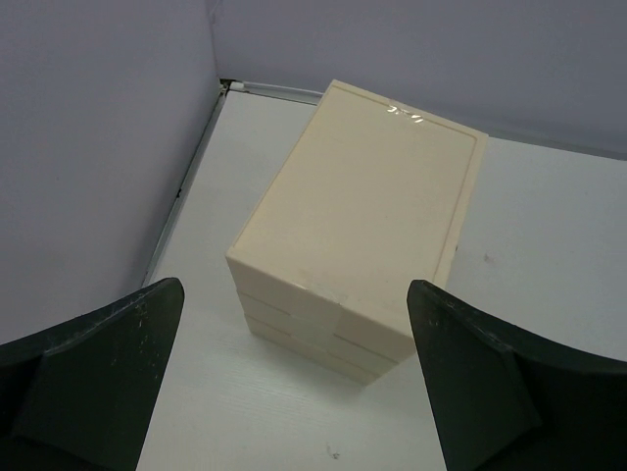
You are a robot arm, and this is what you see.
* **pixel 548,165 behind the box seen at 362,216 (depth):** 33.3 centimeters
* **distant one of pixel 262,450, pixel 229,52:** pixel 229,52
* **pixel 296,425 depth (from camera):** 45.8 centimeters
* **pixel 473,35 distance from viewpoint:** 57.5 centimeters
